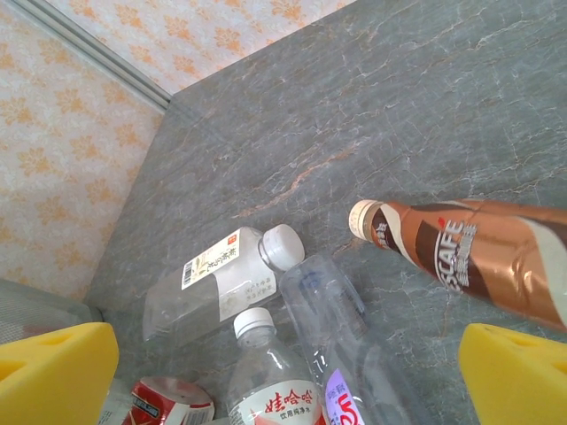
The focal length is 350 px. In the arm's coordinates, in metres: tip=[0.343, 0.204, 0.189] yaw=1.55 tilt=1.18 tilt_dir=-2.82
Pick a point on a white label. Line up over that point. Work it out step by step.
White label: at (225, 251)
Where the gripper would land: (472, 394)
Error right in the image ≈ -0.172 m
Error up in the image ≈ 0.129 m
Image right, in the arm's axes = (cos(yaw), sin(yaw)) = (cos(1.55), sin(1.55)) = (0.021, 1.000)
Image up, in the arm's axes = (-sin(yaw), cos(yaw)) = (-1.000, 0.021)
Move = error right × image right + error up × image up = -0.172 × (0.021, 1.000) + 0.129 × (-1.000, 0.021) = (-0.133, -0.169) m
New position = tip + move = (0.343, 0.204) + (-0.133, -0.169) = (0.210, 0.035) m
Length of the move = √((-0.133)² + (-0.169)²) = 0.215 m
Already lined up (within 0.02 m)? 0.215 ≥ 0.02, so no
